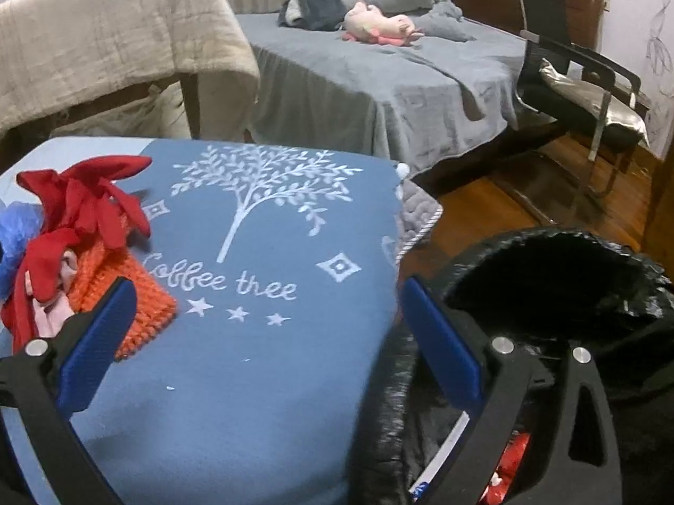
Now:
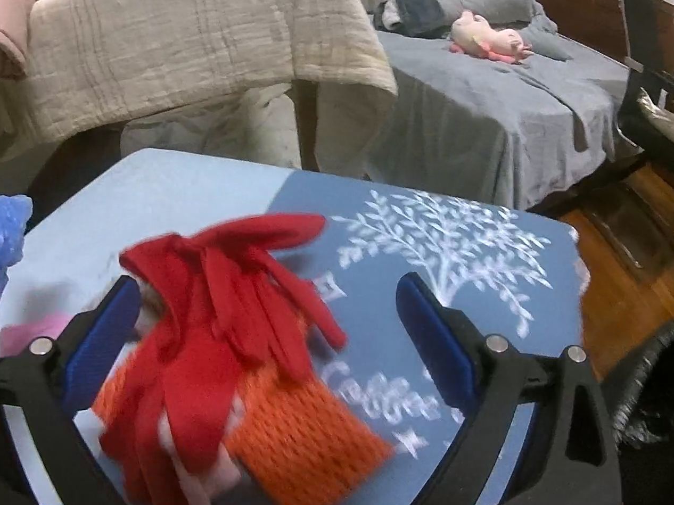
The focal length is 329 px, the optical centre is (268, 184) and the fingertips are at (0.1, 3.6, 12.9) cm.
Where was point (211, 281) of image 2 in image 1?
[68, 194]
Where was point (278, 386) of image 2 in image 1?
[107, 262]
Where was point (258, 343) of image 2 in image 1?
[88, 225]
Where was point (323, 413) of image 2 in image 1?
[133, 278]
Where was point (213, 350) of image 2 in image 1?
[62, 231]
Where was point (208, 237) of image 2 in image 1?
[72, 171]
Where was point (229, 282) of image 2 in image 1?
[80, 197]
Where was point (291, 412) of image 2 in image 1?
[112, 278]
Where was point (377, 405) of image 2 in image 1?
[177, 279]
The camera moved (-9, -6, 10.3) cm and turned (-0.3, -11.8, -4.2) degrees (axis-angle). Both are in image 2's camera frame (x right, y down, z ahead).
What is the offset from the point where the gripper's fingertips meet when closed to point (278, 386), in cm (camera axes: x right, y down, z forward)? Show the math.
Same point in image 1: (107, 262)
Lens distortion: too large to triangulate
Estimated depth ≈ 16.4 cm
Right of the camera ≈ 0.6 cm
Down from the camera ≈ 11.7 cm
Offset = (right, down, depth) - fingertips = (0.6, 11.7, 16.4) - (0.1, 3.6, 12.9) = (0.5, 8.1, 3.5) cm
Is that point where the fingertips would close? no
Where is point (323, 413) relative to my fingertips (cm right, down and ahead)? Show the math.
Same point in image 1: (133, 278)
Lens distortion: too large to triangulate
Estimated depth ≈ 14.5 cm
Right of the camera ≈ 3.0 cm
Down from the camera ≈ 12.5 cm
Offset = (right, down, depth) - fingertips = (3.0, 12.5, 14.5) - (0.1, 3.6, 12.9) = (2.9, 8.9, 1.6) cm
Is that point where the fingertips would close? no
